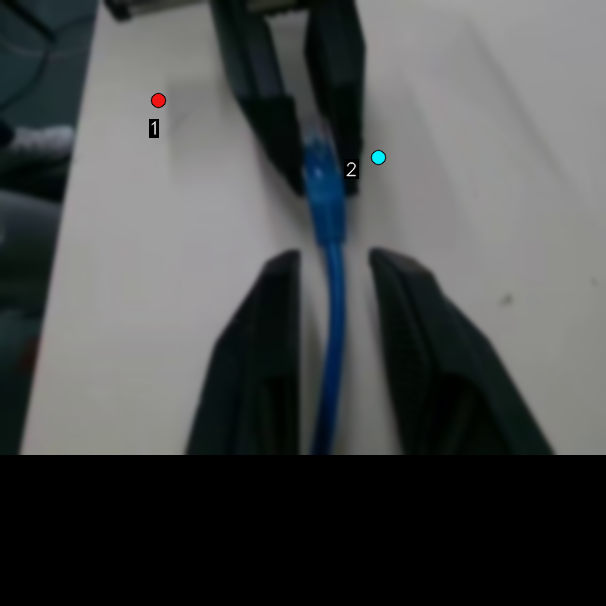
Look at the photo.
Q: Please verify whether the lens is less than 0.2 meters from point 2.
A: Yes.
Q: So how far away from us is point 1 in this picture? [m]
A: ~0.177 meters.
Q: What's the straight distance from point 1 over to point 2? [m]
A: ~0.107 meters.
